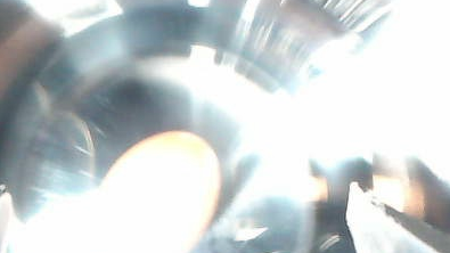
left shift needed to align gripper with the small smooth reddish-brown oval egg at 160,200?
yes
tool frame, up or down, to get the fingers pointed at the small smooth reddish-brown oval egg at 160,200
Down.
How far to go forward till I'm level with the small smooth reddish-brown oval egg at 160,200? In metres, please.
Approximately 0.107 metres.
